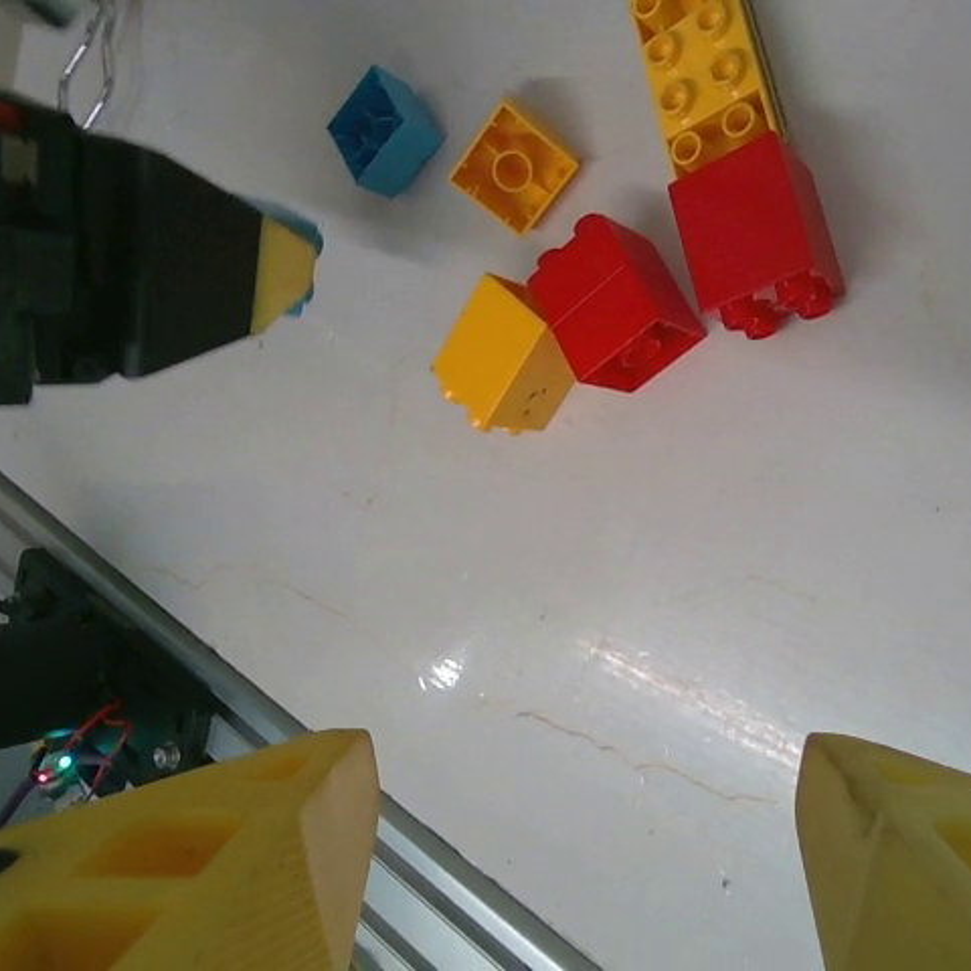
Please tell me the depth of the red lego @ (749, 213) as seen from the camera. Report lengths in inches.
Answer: approx. 8.0 in
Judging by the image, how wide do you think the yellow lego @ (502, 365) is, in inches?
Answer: approx. 1.7 in
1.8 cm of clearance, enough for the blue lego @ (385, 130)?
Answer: no
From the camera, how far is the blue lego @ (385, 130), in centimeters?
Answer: approx. 30.4 cm
